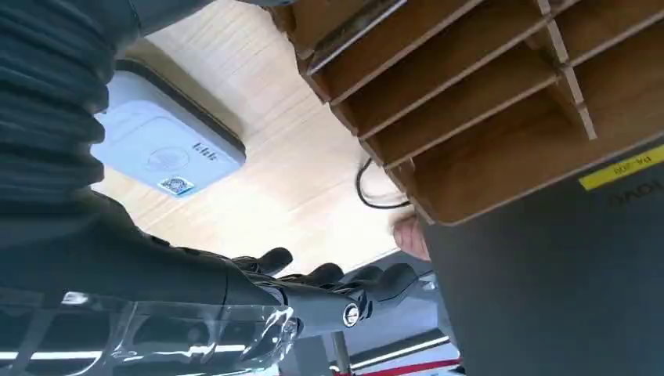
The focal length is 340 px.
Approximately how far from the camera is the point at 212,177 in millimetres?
312

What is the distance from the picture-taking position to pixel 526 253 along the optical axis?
295mm

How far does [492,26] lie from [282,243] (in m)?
0.418

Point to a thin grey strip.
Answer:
(352, 32)

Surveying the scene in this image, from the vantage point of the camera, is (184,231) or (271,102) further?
(184,231)

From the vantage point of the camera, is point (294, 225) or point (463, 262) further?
point (294, 225)

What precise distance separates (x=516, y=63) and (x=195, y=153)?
23.9 cm

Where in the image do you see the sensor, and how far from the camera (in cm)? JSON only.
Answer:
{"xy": [168, 153], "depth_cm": 27.4}

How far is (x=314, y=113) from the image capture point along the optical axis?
0.313 meters

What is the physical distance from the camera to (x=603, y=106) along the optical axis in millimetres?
199

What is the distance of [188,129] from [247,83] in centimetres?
5.9

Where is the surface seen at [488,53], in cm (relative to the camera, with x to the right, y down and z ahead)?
(7.6, -6.7, 16.5)

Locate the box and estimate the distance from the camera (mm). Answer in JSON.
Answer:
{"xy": [470, 103], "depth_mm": 193}

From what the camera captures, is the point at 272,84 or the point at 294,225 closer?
the point at 272,84

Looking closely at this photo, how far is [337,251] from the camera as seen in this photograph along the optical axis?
1.980ft

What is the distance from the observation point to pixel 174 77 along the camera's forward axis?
25.5 cm

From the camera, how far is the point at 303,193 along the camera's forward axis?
1.368ft

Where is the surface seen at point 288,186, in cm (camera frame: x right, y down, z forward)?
(-5.1, -0.5, 39.8)

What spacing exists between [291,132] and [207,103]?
3.22 inches

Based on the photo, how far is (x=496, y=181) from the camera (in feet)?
0.719
